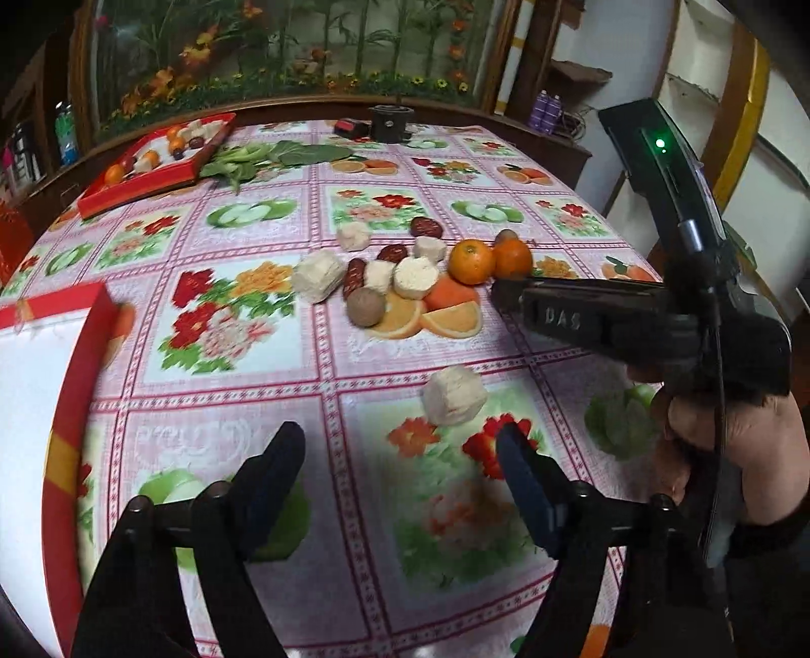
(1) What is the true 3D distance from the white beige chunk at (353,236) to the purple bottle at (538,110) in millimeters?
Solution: about 1260 mm
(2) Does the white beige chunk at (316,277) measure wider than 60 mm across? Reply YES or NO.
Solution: NO
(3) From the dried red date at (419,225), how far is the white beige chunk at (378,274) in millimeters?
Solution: about 73 mm
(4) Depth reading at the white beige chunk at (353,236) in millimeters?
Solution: about 185 mm
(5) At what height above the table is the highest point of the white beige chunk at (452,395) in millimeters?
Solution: about 21 mm
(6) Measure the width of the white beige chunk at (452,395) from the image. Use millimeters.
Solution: about 26 mm
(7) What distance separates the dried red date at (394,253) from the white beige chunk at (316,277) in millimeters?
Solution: about 52 mm
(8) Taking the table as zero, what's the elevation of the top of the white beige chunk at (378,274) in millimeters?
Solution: about 21 mm
